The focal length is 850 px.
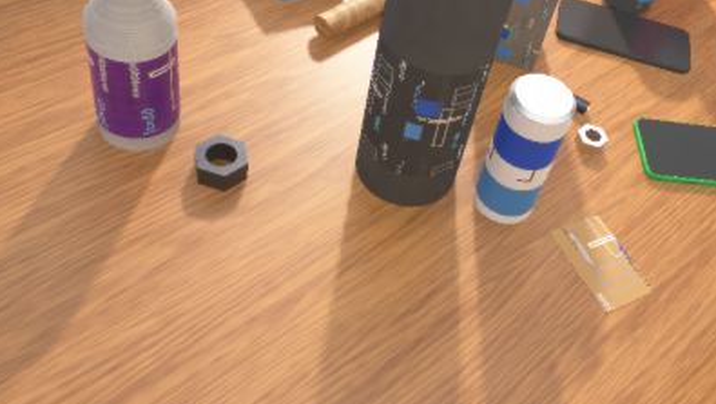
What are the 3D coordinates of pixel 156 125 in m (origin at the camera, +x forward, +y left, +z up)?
(0.703, 0.156, 0.062)

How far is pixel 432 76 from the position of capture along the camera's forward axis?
0.60 metres

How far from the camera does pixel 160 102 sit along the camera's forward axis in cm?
68.6

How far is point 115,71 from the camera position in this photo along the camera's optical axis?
65.0 centimetres

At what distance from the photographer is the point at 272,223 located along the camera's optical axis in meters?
0.69

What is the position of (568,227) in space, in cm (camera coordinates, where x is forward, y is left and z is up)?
(72.0, -18.2, -2.3)

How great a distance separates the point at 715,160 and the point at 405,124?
34.2 centimetres

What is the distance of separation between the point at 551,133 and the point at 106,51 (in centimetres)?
32.7

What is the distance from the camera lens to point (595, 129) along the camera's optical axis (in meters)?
0.78

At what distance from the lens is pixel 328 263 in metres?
0.67

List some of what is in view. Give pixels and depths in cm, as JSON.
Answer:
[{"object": "card", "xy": [600, 263], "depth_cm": 70.0}, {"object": "can", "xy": [522, 147], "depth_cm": 63.5}, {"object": "bottle", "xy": [133, 55], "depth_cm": 63.7}]

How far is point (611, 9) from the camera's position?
90.9 cm

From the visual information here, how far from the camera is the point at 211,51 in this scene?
2.622 feet
